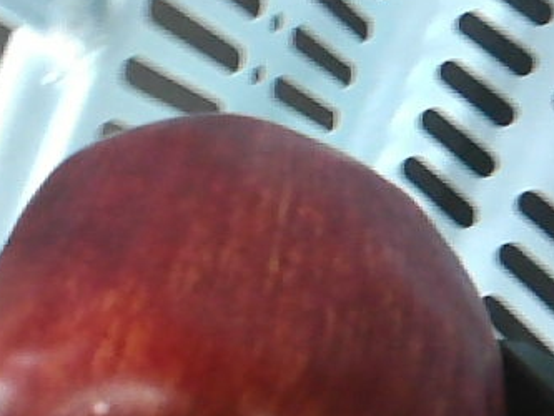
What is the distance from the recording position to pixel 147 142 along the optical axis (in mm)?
104

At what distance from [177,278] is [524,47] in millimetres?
221

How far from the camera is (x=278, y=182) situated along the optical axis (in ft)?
0.314

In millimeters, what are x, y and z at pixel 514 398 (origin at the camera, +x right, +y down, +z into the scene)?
(29, 23, 104)

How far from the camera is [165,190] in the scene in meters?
0.090

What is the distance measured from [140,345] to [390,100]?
225 millimetres

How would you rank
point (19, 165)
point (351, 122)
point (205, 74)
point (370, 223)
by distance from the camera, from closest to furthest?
point (370, 223), point (19, 165), point (205, 74), point (351, 122)

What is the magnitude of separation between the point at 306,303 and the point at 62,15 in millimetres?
115

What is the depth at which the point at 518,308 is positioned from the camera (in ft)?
0.871

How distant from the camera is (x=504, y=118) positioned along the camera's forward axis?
0.272 m

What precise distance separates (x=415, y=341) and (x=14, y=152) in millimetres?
122

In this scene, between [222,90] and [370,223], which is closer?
[370,223]

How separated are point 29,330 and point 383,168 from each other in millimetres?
216

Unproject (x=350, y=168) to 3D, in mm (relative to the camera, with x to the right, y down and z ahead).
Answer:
(9, -5, 106)

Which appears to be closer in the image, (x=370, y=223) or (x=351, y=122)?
(x=370, y=223)

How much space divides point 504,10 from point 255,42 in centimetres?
10.0

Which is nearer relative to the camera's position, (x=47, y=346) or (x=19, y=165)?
(x=47, y=346)

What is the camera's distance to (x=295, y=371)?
0.077 m

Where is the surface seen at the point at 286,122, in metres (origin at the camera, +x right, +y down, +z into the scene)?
(0.003, -0.026, 0.250)

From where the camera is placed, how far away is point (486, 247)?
10.65 inches

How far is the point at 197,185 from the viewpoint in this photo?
9.1cm

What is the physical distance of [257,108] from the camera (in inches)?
9.29

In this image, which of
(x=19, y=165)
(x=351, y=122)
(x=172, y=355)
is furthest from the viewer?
(x=351, y=122)
